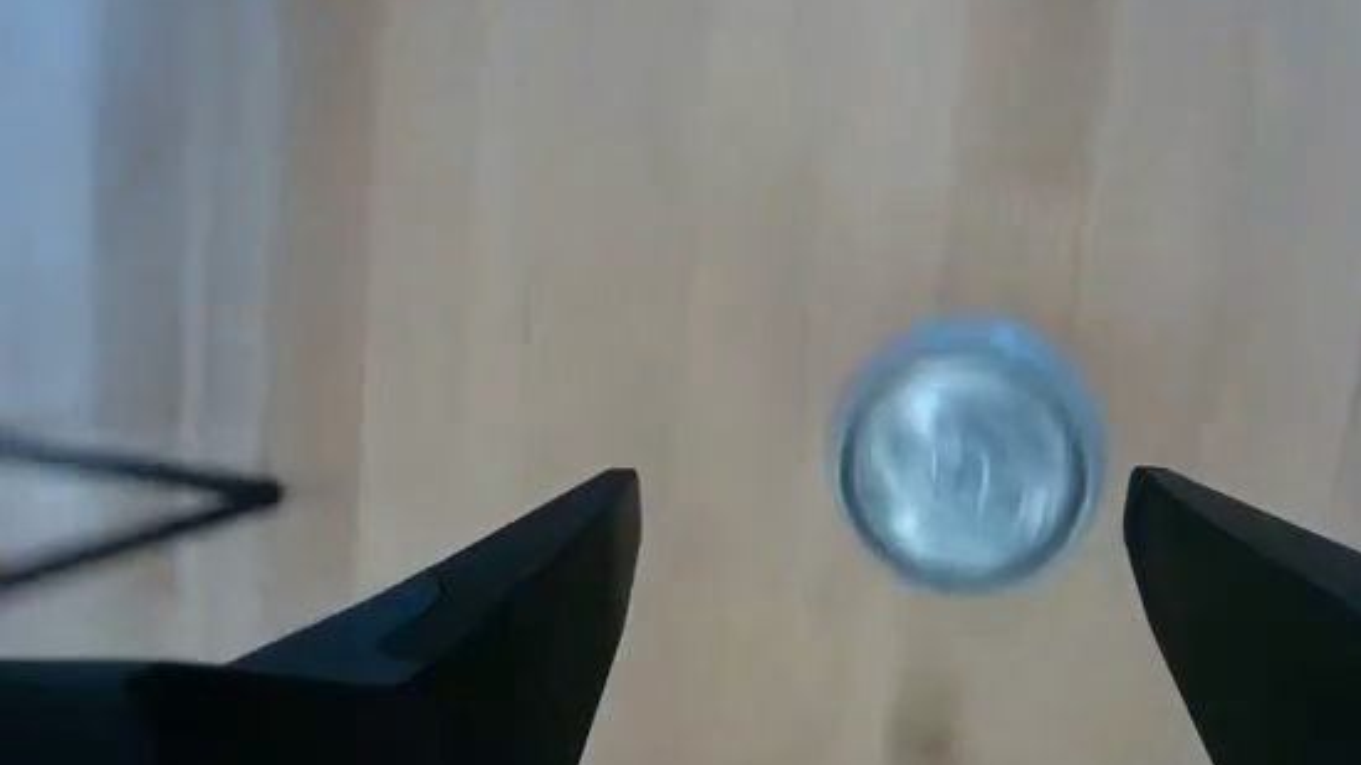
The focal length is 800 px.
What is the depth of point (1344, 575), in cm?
7.2
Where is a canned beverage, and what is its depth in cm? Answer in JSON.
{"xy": [971, 429], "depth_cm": 28.8}
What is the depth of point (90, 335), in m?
0.36
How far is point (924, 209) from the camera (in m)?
0.28
